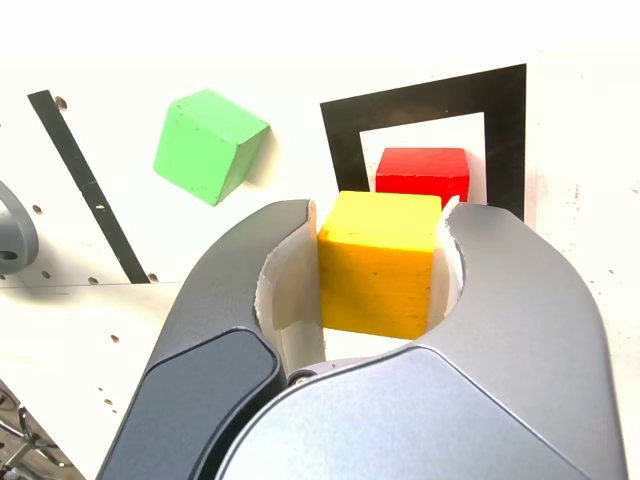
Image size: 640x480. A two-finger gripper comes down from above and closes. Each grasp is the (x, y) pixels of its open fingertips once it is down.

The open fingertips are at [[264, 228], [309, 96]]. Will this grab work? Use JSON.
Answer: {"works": false, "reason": "misses"}

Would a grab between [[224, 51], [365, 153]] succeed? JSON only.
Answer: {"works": false, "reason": "misses"}

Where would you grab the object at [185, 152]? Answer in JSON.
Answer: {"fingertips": [[155, 117], [270, 200]]}

